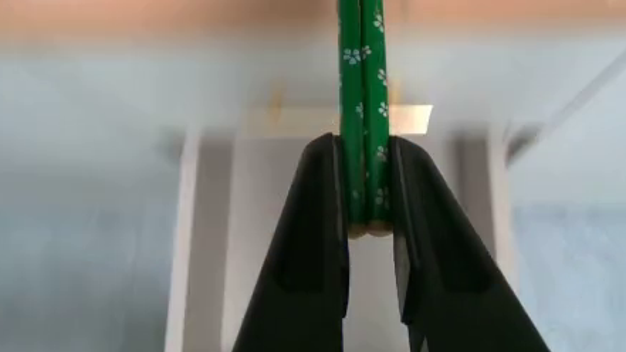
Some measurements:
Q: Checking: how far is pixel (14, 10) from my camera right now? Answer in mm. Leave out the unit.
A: 261
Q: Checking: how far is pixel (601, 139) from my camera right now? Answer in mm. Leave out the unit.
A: 472
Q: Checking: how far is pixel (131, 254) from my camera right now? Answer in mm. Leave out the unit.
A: 1039
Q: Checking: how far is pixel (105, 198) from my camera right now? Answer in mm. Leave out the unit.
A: 823
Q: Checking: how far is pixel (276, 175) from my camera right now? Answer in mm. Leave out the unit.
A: 663
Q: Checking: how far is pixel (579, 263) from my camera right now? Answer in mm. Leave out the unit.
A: 924
